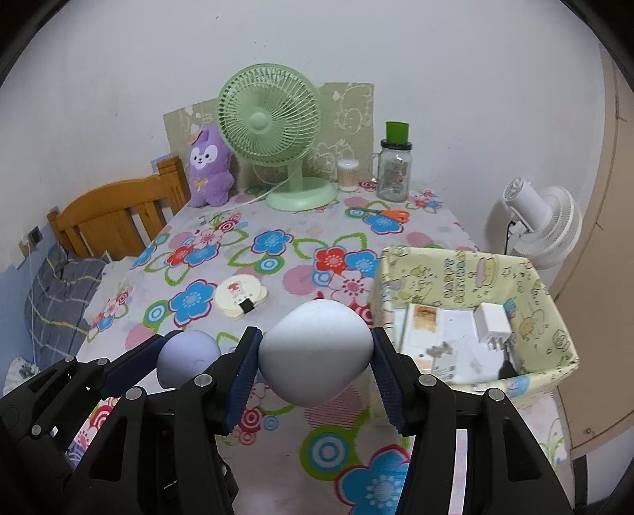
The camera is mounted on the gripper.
Q: In this picture, how far from the camera is the spot at (430, 159) (m)?
A: 0.585 m
Q: How distant is the spot at (310, 370) from the spot at (356, 161) (m)?
A: 0.567 m
Q: Calculate the distance from the spot at (290, 385) to the spot at (430, 159). (in m)
A: 0.698 m
Q: How far apart are the spot at (387, 119) and the spot at (259, 298) in real space, point to point (m)?
A: 0.547 m
Q: I want to know how far the spot at (295, 188) is from the camera. (in m)
A: 0.555 m
